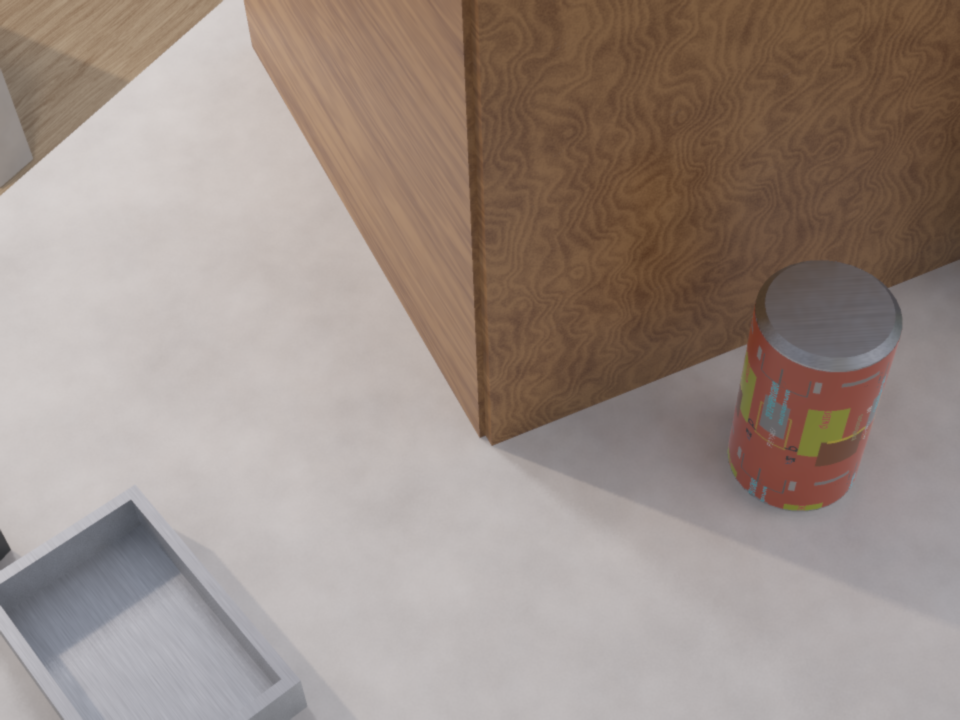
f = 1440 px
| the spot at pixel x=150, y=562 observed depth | 71.2 cm. |
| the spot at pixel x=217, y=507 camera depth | 73.5 cm. |
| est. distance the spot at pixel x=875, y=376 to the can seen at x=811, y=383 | 3.0 cm. |
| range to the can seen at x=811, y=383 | 64.1 cm. |
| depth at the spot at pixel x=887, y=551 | 70.9 cm. |
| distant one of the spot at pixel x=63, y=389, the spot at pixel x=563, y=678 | The spot at pixel x=63, y=389. |
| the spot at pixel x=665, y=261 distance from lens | 70.4 cm. |
